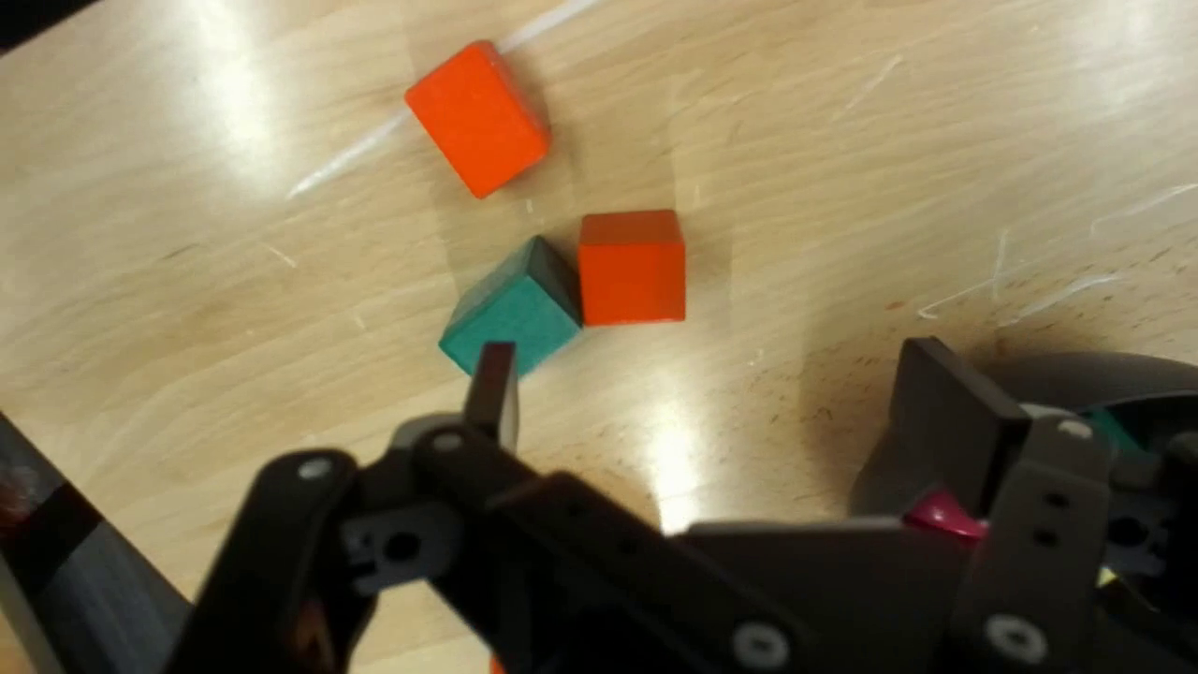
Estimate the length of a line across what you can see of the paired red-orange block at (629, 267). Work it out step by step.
True size ≈ 3.2 cm
Edges: (578, 271), (685, 264)
Size in the image = √((685 − 578)² + (271 − 264)²) = 107 px
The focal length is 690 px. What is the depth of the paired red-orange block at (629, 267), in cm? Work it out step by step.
Distance from the camera = focal length × true size ÷ size in the image = 690 × 3.2 ÷ 107 = 20.6 cm
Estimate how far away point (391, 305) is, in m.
0.259
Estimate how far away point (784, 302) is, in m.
0.251
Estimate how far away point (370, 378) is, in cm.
27.3
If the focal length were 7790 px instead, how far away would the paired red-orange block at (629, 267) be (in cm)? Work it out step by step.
Distance from the camera = focal length × true size ÷ size in the image = 7790 × 3.2 ÷ 107 = 233.0 cm
